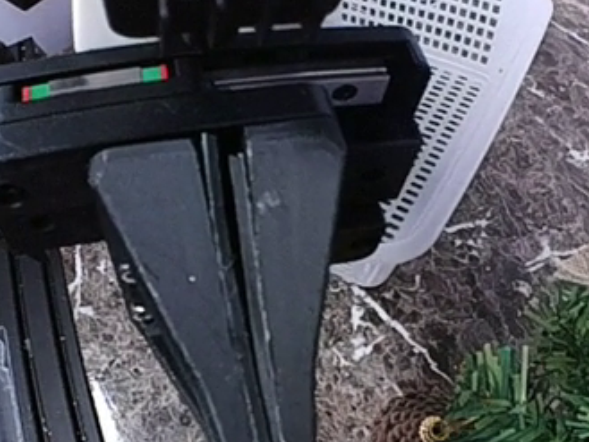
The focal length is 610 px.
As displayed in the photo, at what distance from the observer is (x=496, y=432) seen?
18.6 cm

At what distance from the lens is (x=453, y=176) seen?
37.9 centimetres

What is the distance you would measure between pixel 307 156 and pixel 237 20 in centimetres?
3.7

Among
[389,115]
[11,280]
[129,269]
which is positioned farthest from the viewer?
[11,280]

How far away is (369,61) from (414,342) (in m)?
0.321

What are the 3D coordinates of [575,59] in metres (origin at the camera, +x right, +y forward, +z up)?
(0.301, 0.604, 0.180)

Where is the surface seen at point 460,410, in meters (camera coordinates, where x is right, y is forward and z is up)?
(0.055, 0.191, -0.062)

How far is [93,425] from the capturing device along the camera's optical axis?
1.316 ft

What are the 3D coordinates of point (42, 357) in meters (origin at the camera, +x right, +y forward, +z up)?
(-0.195, 0.436, -0.101)

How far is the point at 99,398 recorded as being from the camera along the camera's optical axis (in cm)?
41.3

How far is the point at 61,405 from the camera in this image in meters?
0.411

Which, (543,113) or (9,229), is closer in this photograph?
(9,229)

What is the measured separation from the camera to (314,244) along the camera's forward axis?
0.362 ft

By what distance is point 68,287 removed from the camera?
473mm

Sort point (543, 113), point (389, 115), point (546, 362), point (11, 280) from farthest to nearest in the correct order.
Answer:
point (543, 113) → point (11, 280) → point (546, 362) → point (389, 115)

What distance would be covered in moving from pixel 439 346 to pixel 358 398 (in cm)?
7.0

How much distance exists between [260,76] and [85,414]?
0.357 metres

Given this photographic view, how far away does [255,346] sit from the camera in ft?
0.347

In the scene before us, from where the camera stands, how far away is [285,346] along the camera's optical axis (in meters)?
0.105

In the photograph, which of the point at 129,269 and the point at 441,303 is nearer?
the point at 129,269

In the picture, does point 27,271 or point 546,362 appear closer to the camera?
point 546,362
